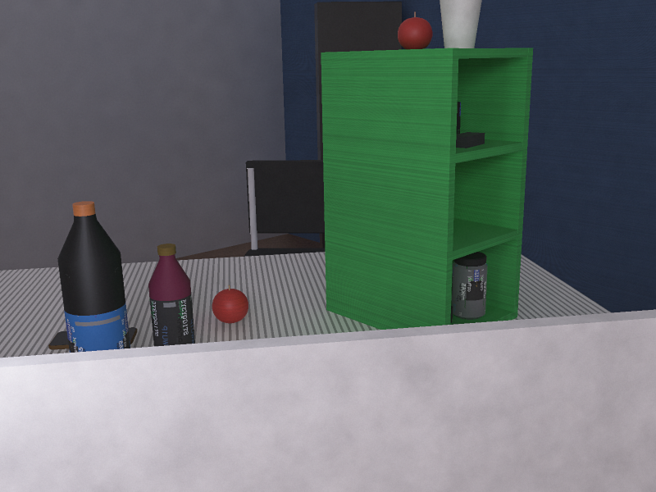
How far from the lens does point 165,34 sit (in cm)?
419.3

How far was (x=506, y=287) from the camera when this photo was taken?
1342 millimetres

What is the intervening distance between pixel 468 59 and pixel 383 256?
41.6cm

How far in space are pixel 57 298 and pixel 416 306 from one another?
0.820 metres

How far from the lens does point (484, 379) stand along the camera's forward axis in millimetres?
628

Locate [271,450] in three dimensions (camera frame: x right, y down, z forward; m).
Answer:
(-0.051, 0.186, 0.616)

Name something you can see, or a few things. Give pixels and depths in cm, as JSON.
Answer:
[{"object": "block", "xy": [469, 139], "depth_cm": 118.7}, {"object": "jar", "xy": [469, 286], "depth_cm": 128.2}]

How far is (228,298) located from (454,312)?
44.2cm

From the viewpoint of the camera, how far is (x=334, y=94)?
4.179ft

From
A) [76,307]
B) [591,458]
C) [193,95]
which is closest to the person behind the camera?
[591,458]

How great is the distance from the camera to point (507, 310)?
1.350m

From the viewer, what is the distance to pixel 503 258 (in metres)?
1.335

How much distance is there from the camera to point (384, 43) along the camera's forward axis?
3.850 metres

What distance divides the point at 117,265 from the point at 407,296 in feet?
1.707

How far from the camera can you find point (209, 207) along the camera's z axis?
4636 millimetres

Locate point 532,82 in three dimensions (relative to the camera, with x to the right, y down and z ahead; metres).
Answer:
(1.009, -0.807, 3.338)

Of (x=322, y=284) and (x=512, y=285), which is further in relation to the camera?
(x=322, y=284)
